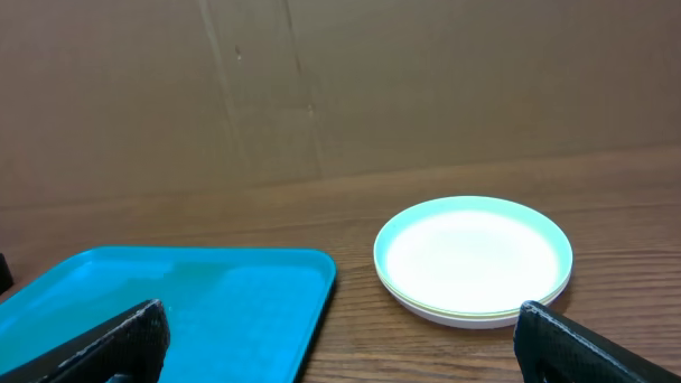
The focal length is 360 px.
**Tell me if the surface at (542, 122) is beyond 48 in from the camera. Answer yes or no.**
no

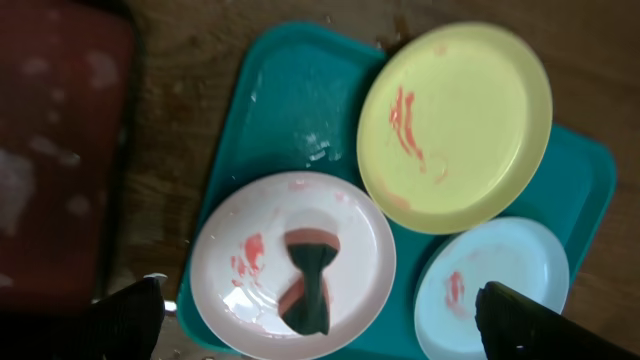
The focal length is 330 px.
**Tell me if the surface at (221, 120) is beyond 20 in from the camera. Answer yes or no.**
no

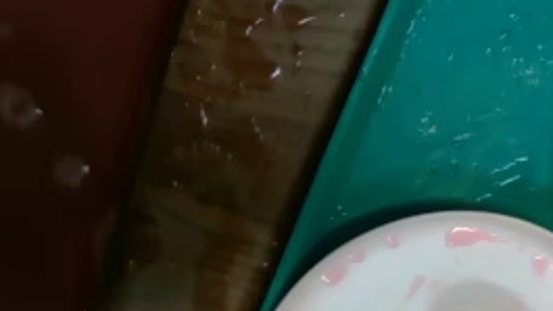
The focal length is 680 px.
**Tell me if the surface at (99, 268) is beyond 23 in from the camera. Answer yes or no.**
no

